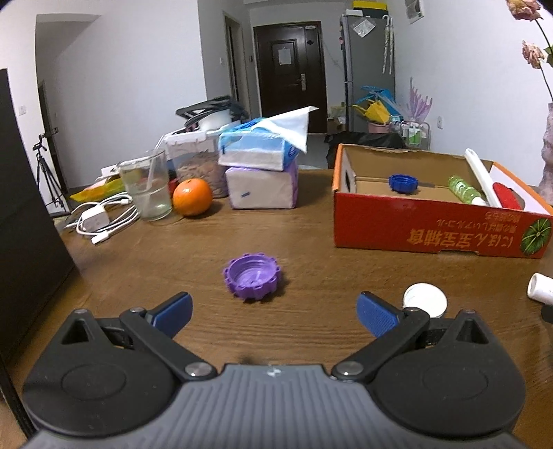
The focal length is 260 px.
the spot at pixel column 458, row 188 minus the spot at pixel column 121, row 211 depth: -85 mm
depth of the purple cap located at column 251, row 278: 251 mm
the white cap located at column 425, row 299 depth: 193 mm
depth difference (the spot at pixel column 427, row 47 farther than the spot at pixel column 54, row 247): 1083 mm
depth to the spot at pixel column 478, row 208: 217 mm
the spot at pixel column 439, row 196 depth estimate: 393 mm
